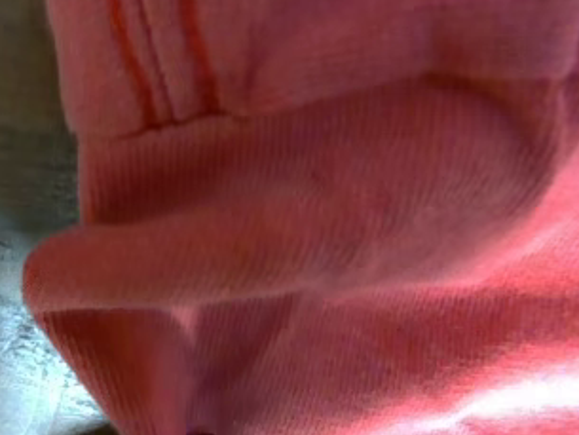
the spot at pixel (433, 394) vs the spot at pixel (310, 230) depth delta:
2.3 centimetres
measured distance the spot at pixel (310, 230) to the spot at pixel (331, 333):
2.4 centimetres
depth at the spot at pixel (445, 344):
9.5 centimetres
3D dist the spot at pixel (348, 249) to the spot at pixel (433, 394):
3.4 centimetres
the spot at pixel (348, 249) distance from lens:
7.7 centimetres
